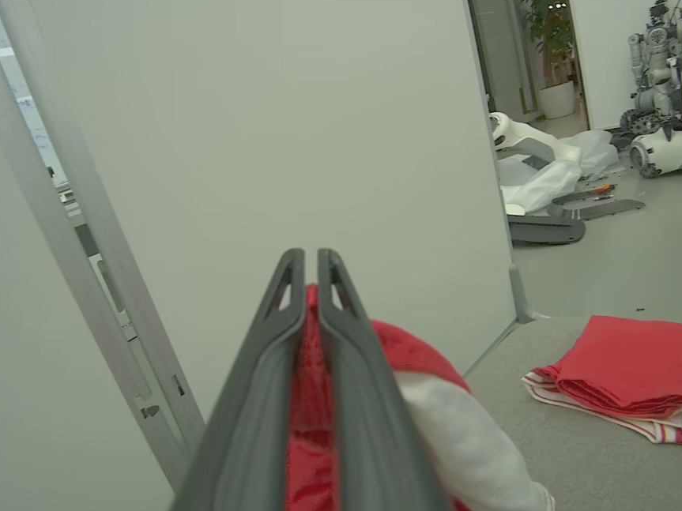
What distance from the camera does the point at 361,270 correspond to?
2.579 feet

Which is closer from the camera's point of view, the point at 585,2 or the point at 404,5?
the point at 404,5

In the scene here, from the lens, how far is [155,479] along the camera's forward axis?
20.91 inches

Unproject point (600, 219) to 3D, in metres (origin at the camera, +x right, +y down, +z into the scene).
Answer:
(1.216, -0.174, 1.926)

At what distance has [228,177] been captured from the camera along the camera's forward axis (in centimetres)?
58.3

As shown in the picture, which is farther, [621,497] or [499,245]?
[499,245]

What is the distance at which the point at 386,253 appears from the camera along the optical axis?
0.838 m

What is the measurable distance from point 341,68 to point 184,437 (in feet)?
2.273

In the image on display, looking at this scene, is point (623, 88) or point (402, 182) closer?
point (402, 182)

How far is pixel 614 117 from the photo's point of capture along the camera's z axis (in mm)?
3075

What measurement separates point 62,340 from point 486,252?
0.997 m

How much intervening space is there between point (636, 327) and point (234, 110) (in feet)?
2.164

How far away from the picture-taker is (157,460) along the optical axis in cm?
53.3

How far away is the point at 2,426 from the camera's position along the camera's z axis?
0.404 meters

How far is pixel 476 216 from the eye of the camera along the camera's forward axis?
3.474 feet

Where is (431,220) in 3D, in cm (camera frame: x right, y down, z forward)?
(20.9, -8.4, 93.3)

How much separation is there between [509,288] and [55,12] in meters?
1.209
